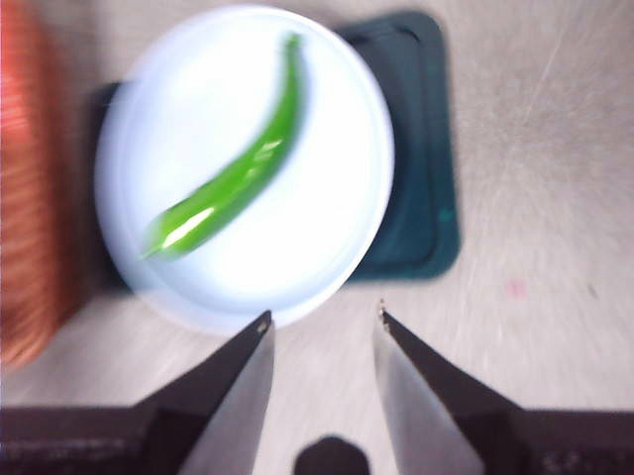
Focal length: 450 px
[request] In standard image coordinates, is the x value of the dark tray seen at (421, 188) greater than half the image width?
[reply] yes
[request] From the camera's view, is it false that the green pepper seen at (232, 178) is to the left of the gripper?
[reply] no
